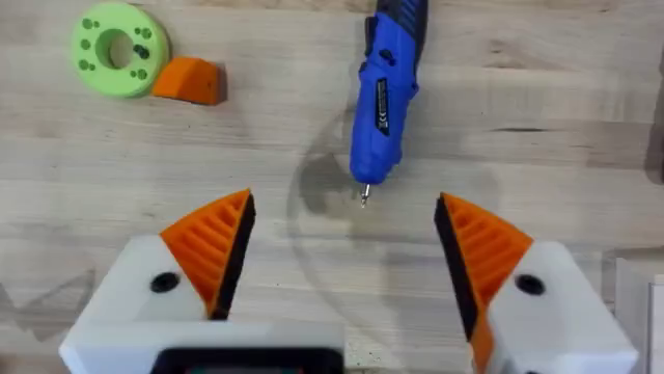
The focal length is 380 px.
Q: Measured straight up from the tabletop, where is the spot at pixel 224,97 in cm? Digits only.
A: 0.0
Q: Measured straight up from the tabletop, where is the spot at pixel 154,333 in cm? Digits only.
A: 30.9
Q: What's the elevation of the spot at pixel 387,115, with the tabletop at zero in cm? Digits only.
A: 4.3
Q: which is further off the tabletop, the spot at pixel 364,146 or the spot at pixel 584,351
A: spot at pixel 584,351
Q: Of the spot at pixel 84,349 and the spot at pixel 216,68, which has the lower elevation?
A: spot at pixel 216,68
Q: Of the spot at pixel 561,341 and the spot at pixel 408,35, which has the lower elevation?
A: spot at pixel 408,35
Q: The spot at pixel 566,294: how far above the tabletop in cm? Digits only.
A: 28.7
